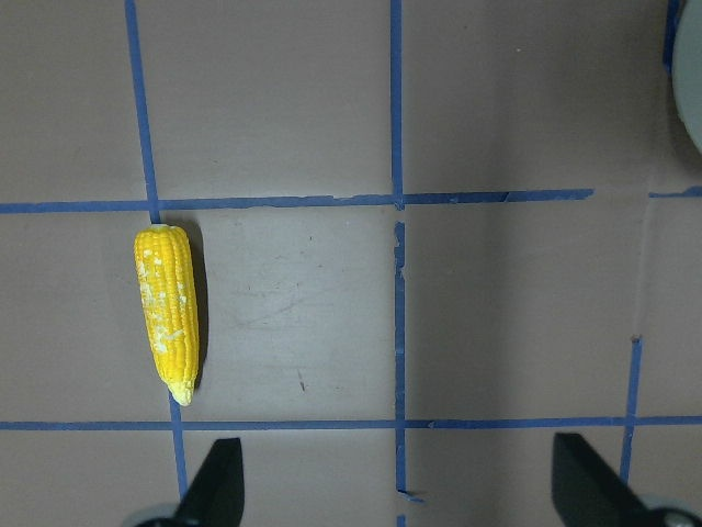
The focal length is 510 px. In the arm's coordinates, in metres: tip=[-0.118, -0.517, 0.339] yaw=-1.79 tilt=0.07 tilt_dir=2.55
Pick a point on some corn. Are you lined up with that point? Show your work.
Corn: at (168, 312)
Going straight down, the gripper lands at: (377, 263)
Gap right in the picture ≈ -0.192 m
Gap up in the picture ≈ -0.035 m
Picture right, in the arm's axes = (cos(yaw), sin(yaw)) = (cos(-1.79), sin(-1.79)) = (-0.217, -0.976)
Picture up, in the arm's axes = (-sin(yaw), cos(yaw)) = (0.976, -0.217)
Move = gap right * picture right + gap up * picture up = -0.192 * (-0.217, -0.976) + (-0.035) * (0.976, -0.217) = (0.008, 0.195) m
New position = tip + move = (-0.118, -0.517) + (0.008, 0.195) = (-0.110, -0.322) m
Length of the move = sqrt(0.008^2 + 0.195^2) = 0.195 m
Lined up (within 0.02 m)? 0.195 >= 0.02, so no
